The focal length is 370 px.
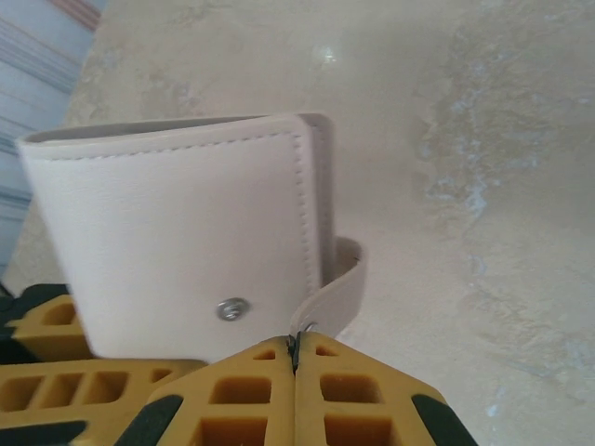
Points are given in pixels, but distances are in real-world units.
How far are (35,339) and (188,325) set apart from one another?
0.057 metres

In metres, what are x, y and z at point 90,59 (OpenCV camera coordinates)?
(-0.286, -0.225, 0.507)

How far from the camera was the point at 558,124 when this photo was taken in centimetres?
23.6

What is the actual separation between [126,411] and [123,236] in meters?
0.050

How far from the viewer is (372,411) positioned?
0.193 ft

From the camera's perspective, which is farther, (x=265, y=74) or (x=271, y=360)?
(x=265, y=74)

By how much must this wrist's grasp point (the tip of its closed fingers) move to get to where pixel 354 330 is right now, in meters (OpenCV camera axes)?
(0.043, 0.047, 0.176)

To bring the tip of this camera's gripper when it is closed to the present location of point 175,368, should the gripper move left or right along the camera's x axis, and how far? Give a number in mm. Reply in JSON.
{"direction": "left", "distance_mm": 38}

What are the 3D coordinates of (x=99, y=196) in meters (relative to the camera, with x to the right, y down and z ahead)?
(-0.045, -0.006, 0.083)

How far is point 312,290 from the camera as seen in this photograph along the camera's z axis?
0.330 ft

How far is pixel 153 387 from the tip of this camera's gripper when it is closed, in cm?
4.7

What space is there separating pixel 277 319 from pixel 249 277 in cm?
1.7

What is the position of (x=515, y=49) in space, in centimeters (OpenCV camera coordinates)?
(15.6, -12.1, 25.7)

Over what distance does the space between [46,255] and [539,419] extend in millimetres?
529

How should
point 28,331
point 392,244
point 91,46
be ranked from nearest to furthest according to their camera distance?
point 28,331
point 392,244
point 91,46

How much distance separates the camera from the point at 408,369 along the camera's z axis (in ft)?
0.816

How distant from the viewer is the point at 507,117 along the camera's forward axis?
251mm

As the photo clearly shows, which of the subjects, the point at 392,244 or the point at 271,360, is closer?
the point at 271,360

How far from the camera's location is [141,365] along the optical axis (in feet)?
0.367

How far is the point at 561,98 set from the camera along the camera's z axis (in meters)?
0.238

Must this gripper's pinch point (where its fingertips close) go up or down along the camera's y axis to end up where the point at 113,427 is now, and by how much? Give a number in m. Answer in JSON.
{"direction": "down", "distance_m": 0.021}

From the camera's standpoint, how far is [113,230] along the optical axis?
0.088 m

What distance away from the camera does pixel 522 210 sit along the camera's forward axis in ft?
0.775

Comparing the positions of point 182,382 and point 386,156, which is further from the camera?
point 386,156

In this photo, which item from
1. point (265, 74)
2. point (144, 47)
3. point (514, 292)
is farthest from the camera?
point (144, 47)

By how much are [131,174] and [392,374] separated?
0.069m

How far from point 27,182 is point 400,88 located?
55.6cm
